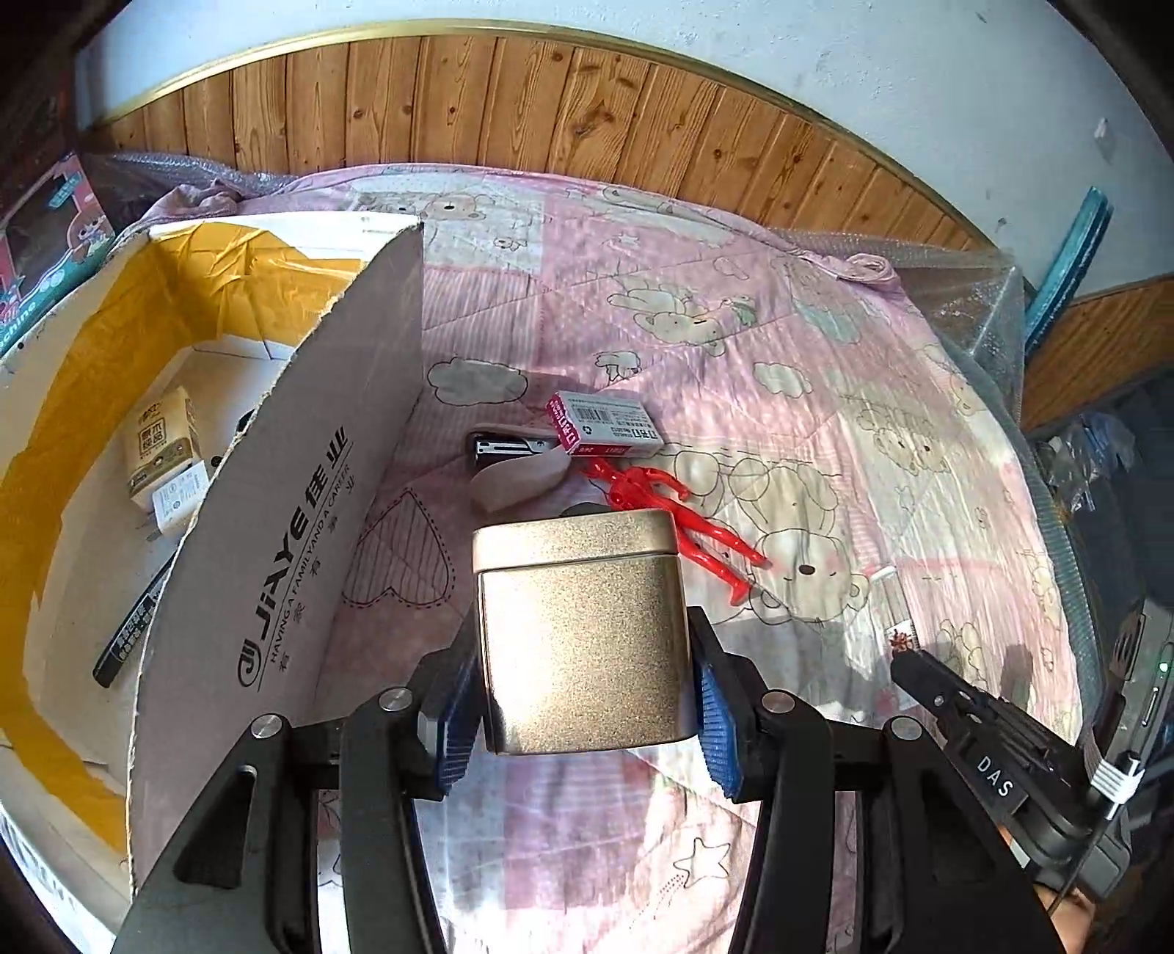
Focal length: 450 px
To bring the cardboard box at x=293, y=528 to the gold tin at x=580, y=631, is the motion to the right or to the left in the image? right
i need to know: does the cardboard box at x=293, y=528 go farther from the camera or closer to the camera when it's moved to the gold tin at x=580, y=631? closer
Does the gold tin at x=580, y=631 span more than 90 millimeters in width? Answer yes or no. no
